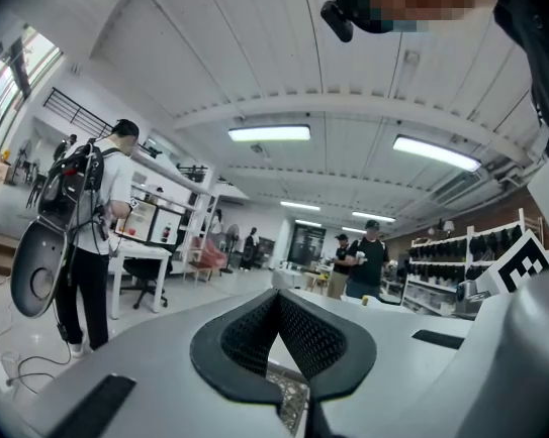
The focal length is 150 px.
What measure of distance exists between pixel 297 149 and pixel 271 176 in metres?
1.134

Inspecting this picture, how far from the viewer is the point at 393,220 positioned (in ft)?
11.443

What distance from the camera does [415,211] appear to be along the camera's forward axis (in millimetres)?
3287

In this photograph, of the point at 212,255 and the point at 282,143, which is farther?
the point at 212,255

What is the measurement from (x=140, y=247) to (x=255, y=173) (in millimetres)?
2902

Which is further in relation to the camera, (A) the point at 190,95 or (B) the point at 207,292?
(B) the point at 207,292

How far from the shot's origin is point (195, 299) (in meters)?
1.985

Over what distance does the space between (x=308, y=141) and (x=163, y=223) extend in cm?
231.1

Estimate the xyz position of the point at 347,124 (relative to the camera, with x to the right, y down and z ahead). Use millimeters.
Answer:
(936, -1209, 1665)

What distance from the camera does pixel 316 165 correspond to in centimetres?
279.4

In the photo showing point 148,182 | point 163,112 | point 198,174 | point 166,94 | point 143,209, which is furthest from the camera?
point 198,174

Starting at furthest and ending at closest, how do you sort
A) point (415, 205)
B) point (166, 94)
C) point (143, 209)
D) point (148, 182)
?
point (148, 182) > point (415, 205) > point (166, 94) > point (143, 209)

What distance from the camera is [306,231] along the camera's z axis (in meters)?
5.041

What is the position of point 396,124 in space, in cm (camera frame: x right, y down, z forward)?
(147.7, -113.0, 136.9)

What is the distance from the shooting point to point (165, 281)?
7.033 ft

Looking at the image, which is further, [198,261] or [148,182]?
[148,182]

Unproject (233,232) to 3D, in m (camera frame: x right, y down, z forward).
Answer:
(-1.137, 0.379, 4.109)

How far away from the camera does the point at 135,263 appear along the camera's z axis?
1.437 m

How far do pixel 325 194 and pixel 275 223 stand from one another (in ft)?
5.884

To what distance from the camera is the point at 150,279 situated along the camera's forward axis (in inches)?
56.30

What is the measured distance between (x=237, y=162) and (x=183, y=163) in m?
5.772

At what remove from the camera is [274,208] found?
4.987m

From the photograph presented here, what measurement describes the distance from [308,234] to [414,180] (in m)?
3.378
